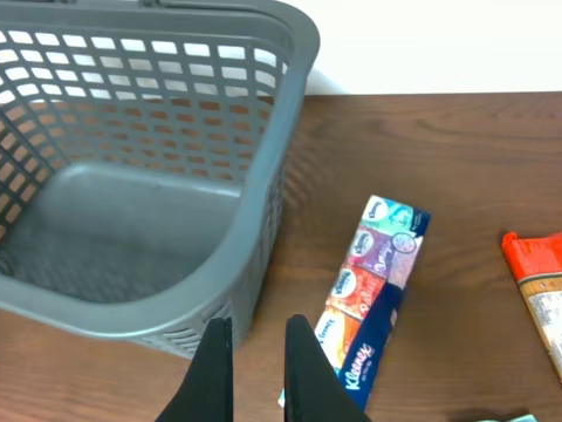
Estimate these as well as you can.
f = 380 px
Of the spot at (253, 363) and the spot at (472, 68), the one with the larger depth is the spot at (472, 68).
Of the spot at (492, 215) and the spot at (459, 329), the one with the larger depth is the spot at (492, 215).
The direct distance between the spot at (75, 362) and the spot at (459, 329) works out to 18in.
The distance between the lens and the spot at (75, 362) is 17in.
